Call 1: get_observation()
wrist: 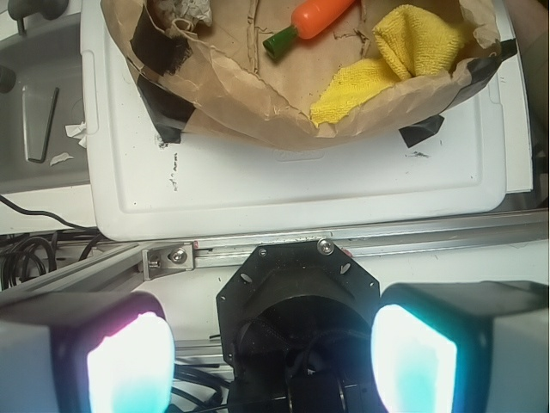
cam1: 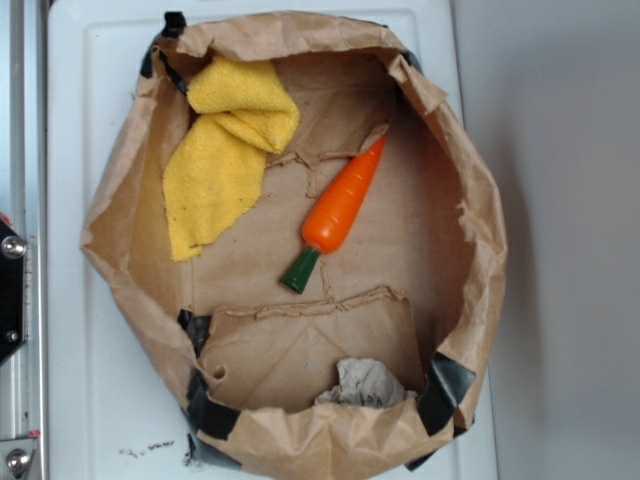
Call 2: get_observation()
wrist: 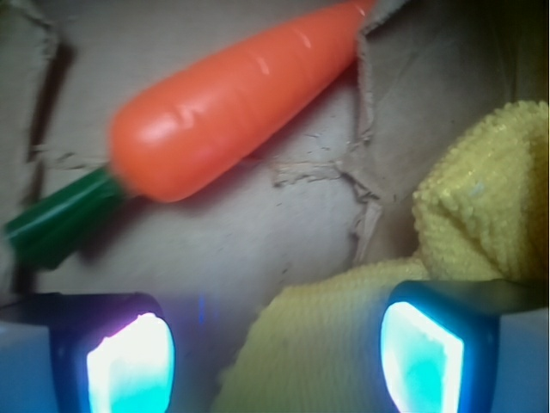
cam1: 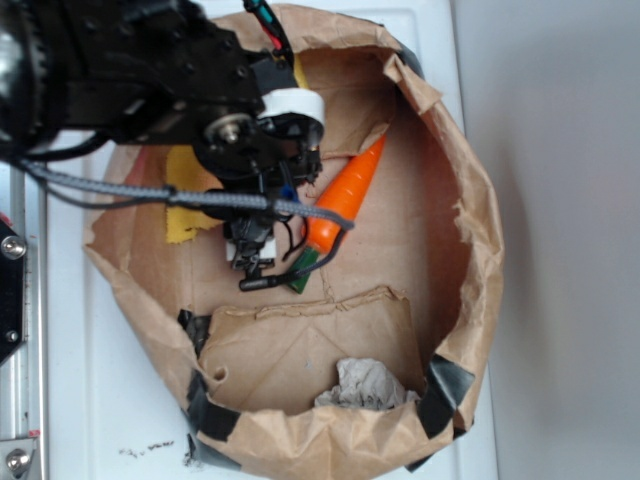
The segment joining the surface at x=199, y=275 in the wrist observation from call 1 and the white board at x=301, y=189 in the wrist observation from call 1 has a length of 0.138 meters.
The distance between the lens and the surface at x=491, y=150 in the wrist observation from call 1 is 0.282 meters.
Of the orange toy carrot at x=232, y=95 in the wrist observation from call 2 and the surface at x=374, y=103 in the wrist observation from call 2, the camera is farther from the surface at x=374, y=103 in the wrist observation from call 2.
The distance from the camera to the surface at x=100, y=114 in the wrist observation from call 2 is 0.091 meters.
